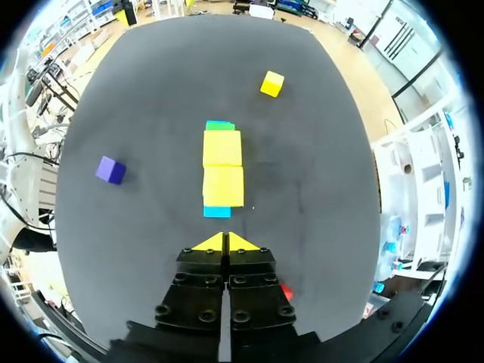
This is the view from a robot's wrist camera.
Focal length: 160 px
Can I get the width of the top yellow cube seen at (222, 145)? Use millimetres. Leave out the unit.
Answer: 29
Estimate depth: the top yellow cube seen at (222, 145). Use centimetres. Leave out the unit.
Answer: 12.4
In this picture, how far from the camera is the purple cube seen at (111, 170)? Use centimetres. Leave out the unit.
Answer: 16.8
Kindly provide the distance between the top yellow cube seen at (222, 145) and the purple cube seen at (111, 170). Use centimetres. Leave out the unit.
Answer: 15.9
